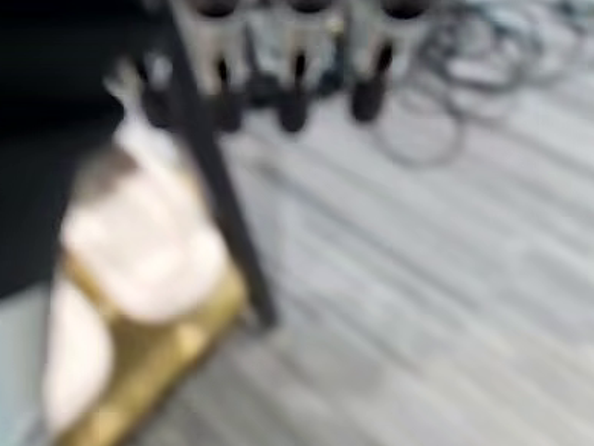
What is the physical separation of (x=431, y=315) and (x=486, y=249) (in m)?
0.132

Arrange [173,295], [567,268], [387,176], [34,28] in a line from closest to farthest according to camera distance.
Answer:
[34,28]
[173,295]
[567,268]
[387,176]

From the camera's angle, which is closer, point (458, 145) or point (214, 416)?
point (214, 416)

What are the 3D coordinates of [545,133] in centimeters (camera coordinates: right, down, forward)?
(40.4, -14.6, 80.9)

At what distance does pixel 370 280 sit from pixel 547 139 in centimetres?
37.7

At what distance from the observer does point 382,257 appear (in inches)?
29.09

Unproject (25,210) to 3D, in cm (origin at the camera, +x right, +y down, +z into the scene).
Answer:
(-4.1, -0.2, 7.2)

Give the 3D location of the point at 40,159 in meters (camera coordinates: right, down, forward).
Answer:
(-0.037, -0.009, 0.067)

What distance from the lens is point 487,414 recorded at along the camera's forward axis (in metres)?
0.618

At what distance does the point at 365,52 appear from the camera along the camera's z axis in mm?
141

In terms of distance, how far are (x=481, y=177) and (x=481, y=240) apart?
11.2cm

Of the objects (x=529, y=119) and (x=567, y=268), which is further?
(x=529, y=119)

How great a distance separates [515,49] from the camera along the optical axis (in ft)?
2.962

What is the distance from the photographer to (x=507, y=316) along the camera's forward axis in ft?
2.214

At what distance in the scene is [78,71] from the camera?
0.207ft

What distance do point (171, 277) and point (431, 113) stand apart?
61.9 cm

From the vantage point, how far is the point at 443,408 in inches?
24.73

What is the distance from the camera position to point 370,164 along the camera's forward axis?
0.825 meters

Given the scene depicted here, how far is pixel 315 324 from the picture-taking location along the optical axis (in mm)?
701

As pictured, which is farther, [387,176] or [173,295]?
[387,176]

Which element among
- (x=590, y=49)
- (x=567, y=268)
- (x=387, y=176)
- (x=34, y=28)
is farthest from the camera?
(x=590, y=49)

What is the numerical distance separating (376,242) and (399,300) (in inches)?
3.86

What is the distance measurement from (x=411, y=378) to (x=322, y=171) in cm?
35.9
